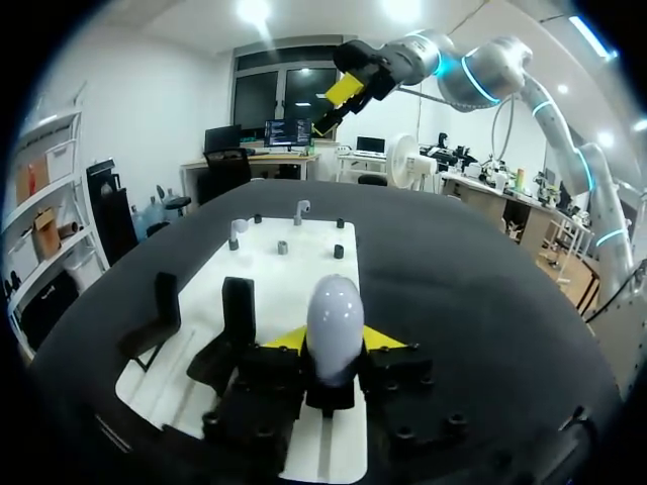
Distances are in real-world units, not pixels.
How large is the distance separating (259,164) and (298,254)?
7.563 feet

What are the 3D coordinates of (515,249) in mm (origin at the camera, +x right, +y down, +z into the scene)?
(340, 4, 290)

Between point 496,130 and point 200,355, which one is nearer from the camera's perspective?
point 200,355

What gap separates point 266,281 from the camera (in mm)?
180

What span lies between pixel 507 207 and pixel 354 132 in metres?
2.05

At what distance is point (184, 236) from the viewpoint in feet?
0.86

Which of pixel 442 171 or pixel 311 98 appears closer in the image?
pixel 442 171

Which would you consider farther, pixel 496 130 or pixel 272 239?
pixel 496 130

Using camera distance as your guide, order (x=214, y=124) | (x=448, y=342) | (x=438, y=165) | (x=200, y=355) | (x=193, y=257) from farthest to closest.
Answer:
(x=214, y=124) → (x=438, y=165) → (x=193, y=257) → (x=448, y=342) → (x=200, y=355)

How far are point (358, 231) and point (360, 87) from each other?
0.632 feet

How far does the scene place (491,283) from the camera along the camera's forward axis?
0.20m

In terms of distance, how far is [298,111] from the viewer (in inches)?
100.64

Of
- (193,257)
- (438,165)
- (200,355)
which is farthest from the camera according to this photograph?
(438,165)

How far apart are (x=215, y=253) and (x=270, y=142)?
8.287 ft

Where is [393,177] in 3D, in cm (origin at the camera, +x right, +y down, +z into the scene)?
(33.7, -38.9, 110.8)

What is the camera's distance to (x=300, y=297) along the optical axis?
16.5 centimetres

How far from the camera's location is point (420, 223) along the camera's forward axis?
0.35 meters

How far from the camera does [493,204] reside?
1193 millimetres

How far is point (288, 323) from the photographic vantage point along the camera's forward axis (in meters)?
0.14

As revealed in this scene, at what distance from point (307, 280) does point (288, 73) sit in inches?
131.51

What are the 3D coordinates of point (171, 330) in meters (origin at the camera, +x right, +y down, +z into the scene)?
(-0.112, 0.058, 0.107)

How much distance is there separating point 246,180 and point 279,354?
6.224ft

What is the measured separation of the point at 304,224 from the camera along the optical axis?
0.30m
